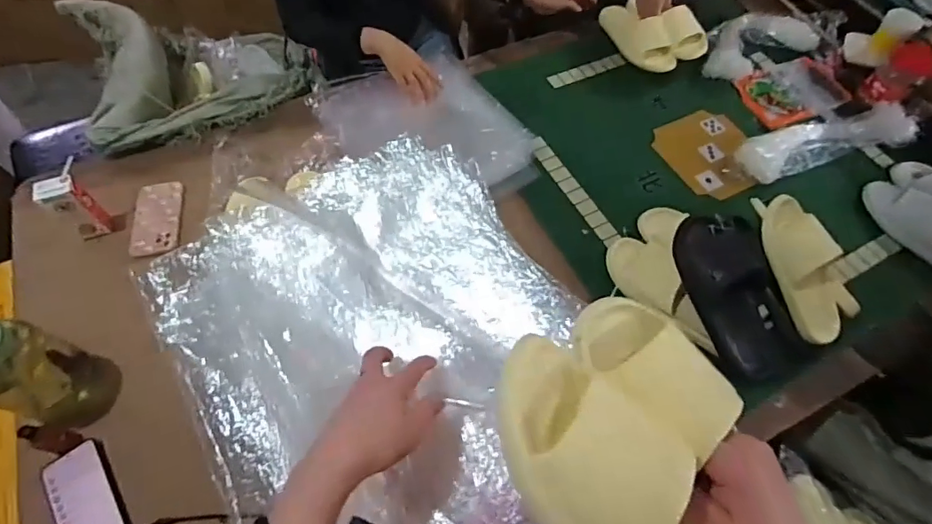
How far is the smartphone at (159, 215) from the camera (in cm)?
96.9
